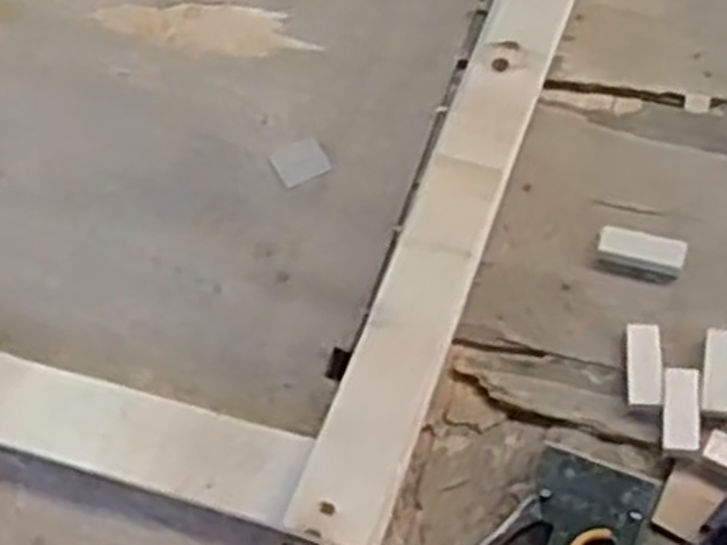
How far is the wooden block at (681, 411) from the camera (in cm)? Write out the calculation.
Endpoints: (681, 368), (680, 456)
Real size: about 6.1 cm
Apparent size = sqrt((681 - 680)^2 + (456 - 368)^2) = 88 px
Focal length: about 1080 px
Distance from the camera = focal length * real size / apparent size = 1080 * 6.1 / 88 = 74.9 cm
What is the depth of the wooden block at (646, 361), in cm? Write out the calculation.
Endpoints: (643, 324), (643, 408)
Real size: about 6.0 cm
Apparent size = 408 - 324 = 84 px
Distance from the camera = focal length * real size / apparent size = 1080 * 6.0 / 84 = 77.1 cm
